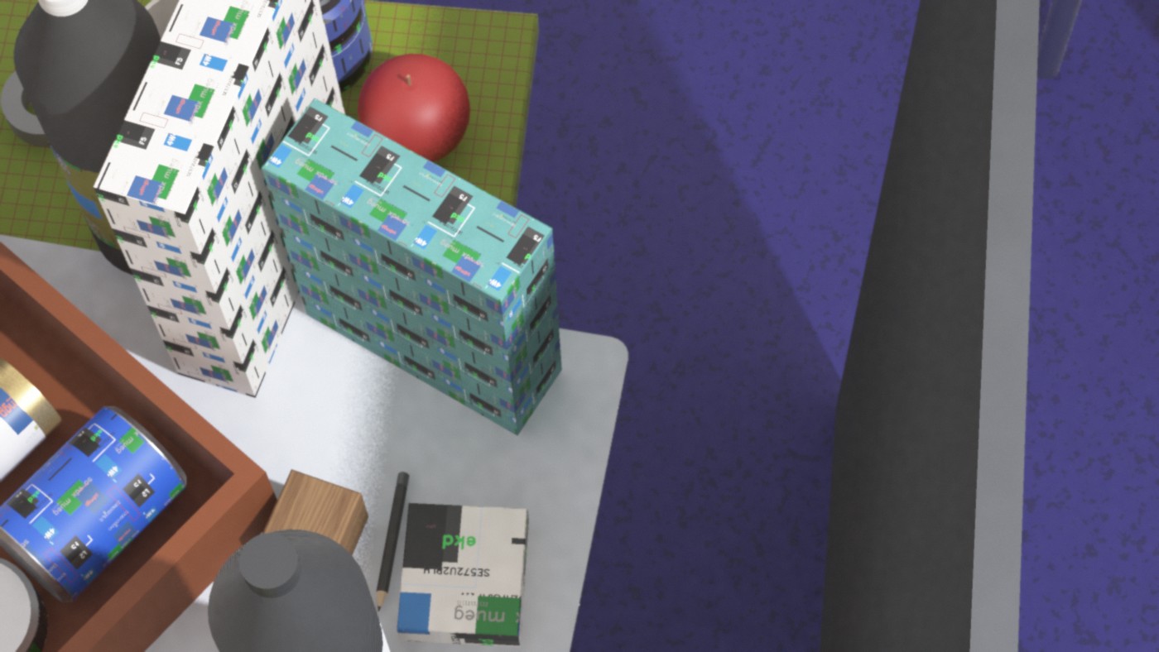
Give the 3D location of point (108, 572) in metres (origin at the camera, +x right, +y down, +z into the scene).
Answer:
(-0.305, 0.160, 1.548)

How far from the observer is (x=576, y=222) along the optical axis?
2449 millimetres

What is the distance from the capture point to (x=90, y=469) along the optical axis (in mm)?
1498

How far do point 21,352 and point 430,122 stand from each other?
1.038 ft

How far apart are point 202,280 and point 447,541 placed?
237 mm

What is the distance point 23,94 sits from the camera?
1681 mm

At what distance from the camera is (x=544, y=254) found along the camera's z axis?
4.654 ft

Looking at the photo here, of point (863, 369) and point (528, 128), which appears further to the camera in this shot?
point (528, 128)

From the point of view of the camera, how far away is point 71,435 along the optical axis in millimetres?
1587

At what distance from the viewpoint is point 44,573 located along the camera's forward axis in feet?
4.865

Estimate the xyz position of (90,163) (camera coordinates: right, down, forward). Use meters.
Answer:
(-0.303, -0.101, 1.484)

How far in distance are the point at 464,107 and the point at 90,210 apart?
262 mm

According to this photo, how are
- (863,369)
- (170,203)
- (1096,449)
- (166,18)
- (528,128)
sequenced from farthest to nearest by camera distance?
1. (528,128)
2. (1096,449)
3. (863,369)
4. (166,18)
5. (170,203)

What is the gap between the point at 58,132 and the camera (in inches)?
57.37

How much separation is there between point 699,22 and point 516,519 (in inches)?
43.95

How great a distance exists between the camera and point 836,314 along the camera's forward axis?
94.54 inches

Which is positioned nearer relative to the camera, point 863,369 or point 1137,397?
point 863,369
